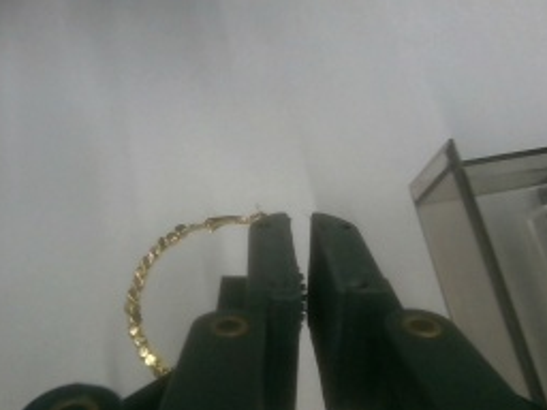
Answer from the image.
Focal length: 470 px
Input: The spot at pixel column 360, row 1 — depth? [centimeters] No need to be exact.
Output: It's 22 centimeters away.
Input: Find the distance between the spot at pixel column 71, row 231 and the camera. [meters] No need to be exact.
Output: 0.16 meters.
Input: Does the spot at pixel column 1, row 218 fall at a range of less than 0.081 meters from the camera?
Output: no
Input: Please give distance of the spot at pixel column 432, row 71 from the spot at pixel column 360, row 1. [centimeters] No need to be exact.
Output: Around 5 centimeters.
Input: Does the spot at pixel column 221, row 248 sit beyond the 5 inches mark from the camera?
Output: yes
